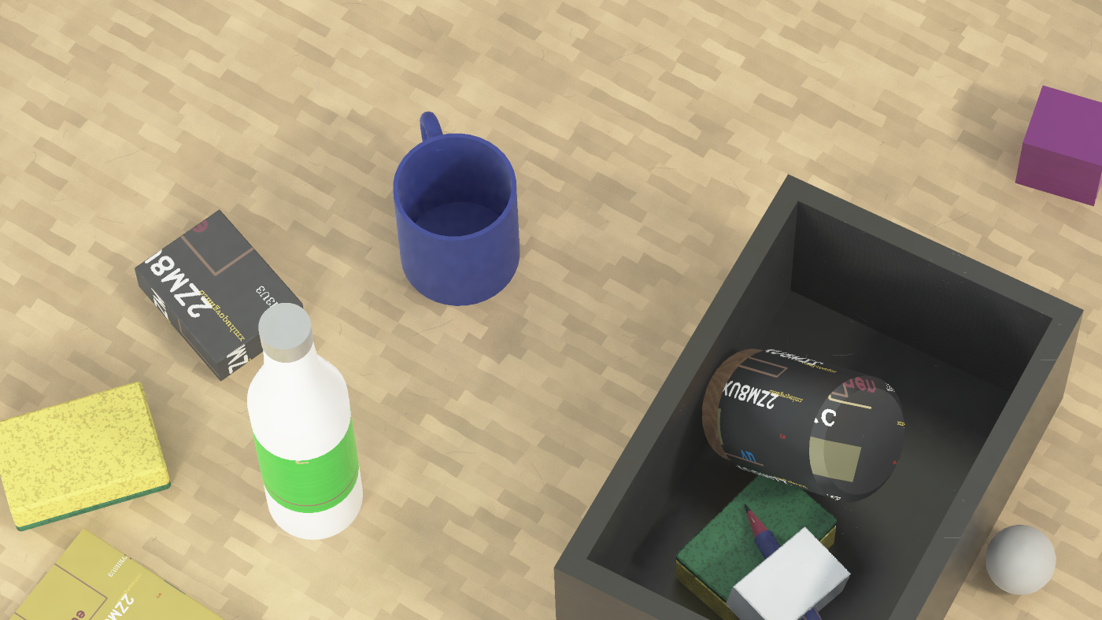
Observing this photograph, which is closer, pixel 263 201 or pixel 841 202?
pixel 841 202

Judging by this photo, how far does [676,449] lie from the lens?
224.3cm

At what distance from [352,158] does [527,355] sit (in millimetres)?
186

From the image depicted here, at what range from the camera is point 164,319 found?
2355 mm

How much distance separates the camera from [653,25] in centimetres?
245.2

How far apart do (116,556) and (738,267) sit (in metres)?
0.424

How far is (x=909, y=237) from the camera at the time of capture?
223.7cm

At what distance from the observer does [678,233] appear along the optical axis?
7.801ft

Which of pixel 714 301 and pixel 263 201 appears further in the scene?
pixel 263 201

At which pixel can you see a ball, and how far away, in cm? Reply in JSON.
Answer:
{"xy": [1020, 559], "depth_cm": 222.2}

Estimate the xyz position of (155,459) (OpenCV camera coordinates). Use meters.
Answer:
(-0.245, 0.093, 2.275)

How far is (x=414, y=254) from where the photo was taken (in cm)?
231.7

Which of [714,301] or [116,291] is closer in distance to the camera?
[714,301]

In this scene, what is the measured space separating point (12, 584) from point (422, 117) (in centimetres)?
39.2

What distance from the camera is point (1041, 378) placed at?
7.186 ft

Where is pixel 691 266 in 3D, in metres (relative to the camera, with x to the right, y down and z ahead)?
(0.091, -0.028, 2.366)

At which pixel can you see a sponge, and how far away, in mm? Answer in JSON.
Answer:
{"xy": [80, 456], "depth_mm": 2277}

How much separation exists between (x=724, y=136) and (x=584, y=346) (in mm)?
180

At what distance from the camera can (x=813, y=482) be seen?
7.116 feet
